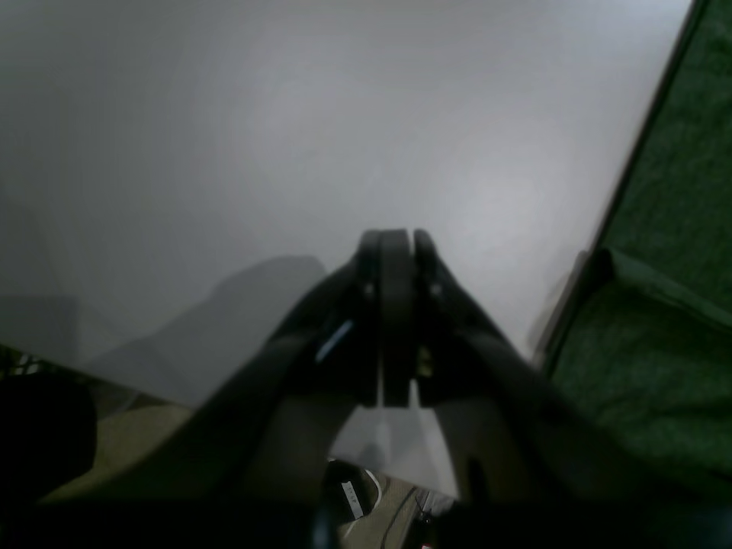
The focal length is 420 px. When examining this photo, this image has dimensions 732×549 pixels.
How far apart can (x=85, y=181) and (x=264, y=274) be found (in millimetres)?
64

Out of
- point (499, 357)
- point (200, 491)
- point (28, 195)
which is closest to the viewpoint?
point (200, 491)

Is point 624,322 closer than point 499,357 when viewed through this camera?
No

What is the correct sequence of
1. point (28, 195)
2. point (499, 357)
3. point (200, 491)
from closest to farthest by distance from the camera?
point (200, 491) → point (499, 357) → point (28, 195)

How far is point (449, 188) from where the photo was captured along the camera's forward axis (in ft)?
0.52

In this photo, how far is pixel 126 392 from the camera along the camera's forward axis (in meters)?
0.15

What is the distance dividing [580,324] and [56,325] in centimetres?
18.7

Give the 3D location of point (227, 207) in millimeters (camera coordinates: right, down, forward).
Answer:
(-48, -23, 149)

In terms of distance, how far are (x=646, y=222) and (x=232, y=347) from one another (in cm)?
16.8

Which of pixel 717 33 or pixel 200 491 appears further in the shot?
pixel 717 33

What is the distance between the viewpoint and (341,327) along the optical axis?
0.08m

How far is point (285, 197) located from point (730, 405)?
0.20 m

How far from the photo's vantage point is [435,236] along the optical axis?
0.16 metres

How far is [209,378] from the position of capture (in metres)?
0.15

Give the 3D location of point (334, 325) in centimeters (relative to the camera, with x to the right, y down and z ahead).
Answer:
(-0.6, 1.0, 8.1)

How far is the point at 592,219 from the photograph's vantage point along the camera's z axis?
16.1cm

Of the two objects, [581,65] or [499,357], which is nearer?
[499,357]

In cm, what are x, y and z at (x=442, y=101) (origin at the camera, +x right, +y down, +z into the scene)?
(3.0, -6.6, 15.7)

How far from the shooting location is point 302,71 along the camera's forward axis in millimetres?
153

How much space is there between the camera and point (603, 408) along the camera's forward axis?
15.9cm

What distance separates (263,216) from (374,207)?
0.131 feet

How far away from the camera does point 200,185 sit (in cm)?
14.7

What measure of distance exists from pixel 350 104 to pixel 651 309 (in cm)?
14.4
